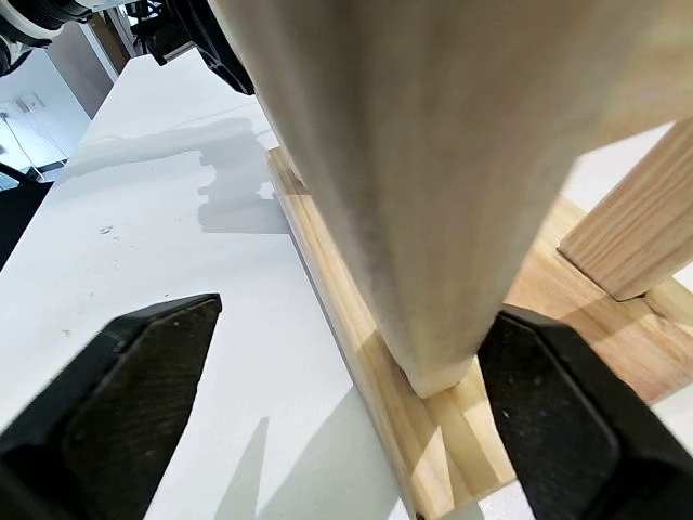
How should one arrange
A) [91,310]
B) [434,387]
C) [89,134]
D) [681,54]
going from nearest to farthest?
[681,54], [434,387], [91,310], [89,134]

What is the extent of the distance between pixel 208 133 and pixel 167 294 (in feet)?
0.739

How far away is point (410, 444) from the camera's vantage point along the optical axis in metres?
0.112

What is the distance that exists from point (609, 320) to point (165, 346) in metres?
0.161

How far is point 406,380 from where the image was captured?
0.429ft

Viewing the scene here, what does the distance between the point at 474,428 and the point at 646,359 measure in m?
0.076

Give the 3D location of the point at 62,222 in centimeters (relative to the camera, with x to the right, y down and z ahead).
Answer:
(-24.1, -4.9, 28.1)

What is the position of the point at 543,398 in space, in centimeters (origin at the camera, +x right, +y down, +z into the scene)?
(3.8, 2.3, 6.4)

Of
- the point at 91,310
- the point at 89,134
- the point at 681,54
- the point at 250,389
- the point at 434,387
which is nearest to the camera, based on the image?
the point at 681,54

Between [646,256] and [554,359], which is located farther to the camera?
[646,256]

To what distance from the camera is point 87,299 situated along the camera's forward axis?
21.4 cm

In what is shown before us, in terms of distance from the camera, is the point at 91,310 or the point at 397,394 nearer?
the point at 397,394

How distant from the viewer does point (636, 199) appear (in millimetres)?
125

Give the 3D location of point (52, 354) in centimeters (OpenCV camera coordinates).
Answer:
(-16.8, 4.3, 18.8)

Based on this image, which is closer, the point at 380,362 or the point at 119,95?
the point at 380,362

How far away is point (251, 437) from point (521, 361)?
0.372 feet

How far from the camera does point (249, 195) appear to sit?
26.7 cm

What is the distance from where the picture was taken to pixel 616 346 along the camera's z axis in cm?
12.9

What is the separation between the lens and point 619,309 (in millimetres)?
138

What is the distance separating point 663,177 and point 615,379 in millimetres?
103

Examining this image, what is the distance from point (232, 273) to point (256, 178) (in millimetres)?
112

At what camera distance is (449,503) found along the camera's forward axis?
0.102 m

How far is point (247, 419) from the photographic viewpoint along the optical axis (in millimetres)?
144
